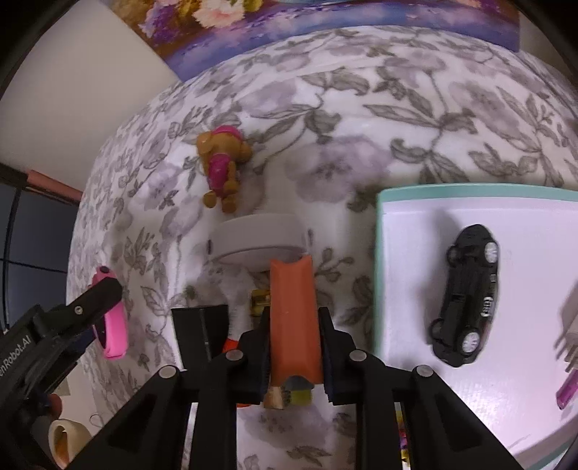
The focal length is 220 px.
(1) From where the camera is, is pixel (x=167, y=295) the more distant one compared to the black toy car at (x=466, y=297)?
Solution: Yes.
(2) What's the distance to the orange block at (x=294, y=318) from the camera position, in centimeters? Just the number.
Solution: 9.0
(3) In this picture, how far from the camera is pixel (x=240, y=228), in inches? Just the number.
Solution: 4.6
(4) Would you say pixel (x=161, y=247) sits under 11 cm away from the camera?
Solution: No.
